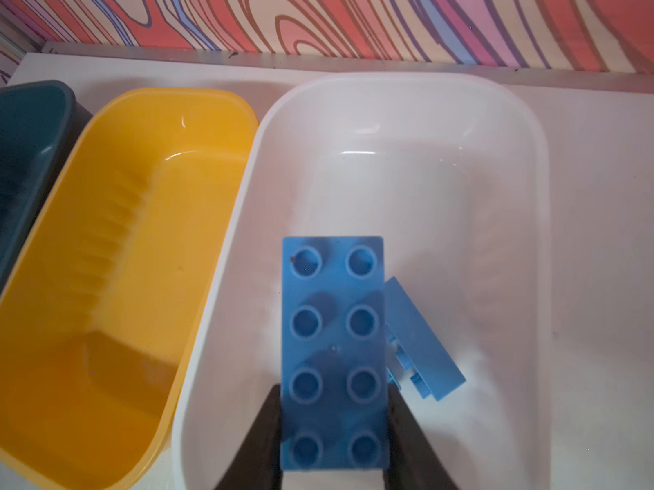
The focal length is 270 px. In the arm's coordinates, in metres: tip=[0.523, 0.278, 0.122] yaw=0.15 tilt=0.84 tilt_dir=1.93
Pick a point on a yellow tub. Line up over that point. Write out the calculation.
Yellow tub: at (80, 359)
Where the gripper would land: (324, 400)
Gap right in the image: about -0.233 m
Gap up in the image: about 0.010 m
Image right, in the arm's axes = (cos(yaw), sin(yaw)) = (cos(0.15), sin(0.15)) = (0.989, 0.149)
Image up, in the arm's axes = (-sin(yaw), cos(yaw)) = (-0.149, 0.989)
Move = gap right * image right + gap up * image up = -0.233 * (0.989, 0.149) + 0.010 * (-0.149, 0.989) = (-0.232, -0.025) m
New position = tip + move = (0.523, 0.278) + (-0.232, -0.025) = (0.291, 0.253) m
Length of the move = sqrt((-0.232)^2 + (-0.025)^2) = 0.233 m
Lined up before moving (within 0.02 m)? 0.233 >= 0.02, so no
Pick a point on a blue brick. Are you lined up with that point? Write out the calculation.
Blue brick: at (333, 341)
Where the gripper would land: (324, 400)
Gap right in the image: about 0.009 m
Gap up in the image: about 0.017 m
Image right, in the arm's axes = (cos(yaw), sin(yaw)) = (cos(0.15), sin(0.15)) = (0.989, 0.149)
Image up, in the arm's axes = (-sin(yaw), cos(yaw)) = (-0.149, 0.989)
Move = gap right * image right + gap up * image up = 0.009 * (0.989, 0.149) + 0.017 * (-0.149, 0.989) = (0.006, 0.018) m
New position = tip + move = (0.523, 0.278) + (0.006, 0.018) = (0.529, 0.296) m
Length of the move = sqrt(0.006^2 + 0.018^2) = 0.019 m
Lined up (within 0.02 m)? 0.019 < 0.02, so yes
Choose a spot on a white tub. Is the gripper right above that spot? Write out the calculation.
White tub: at (407, 157)
Where the gripper would land: (324, 400)
Gap right in the image: about 0.048 m
Gap up in the image: about 0.149 m
Image right, in the arm's axes = (cos(yaw), sin(yaw)) = (cos(0.15), sin(0.15)) = (0.989, 0.149)
Image up, in the arm's axes = (-sin(yaw), cos(yaw)) = (-0.149, 0.989)
Move = gap right * image right + gap up * image up = 0.048 * (0.989, 0.149) + 0.149 * (-0.149, 0.989) = (0.025, 0.155) m
New position = tip + move = (0.523, 0.278) + (0.025, 0.155) = (0.548, 0.433) m
Length of the move = sqrt(0.025^2 + 0.155^2) = 0.157 m
Lined up (within 0.02 m)? 0.157 >= 0.02, so no
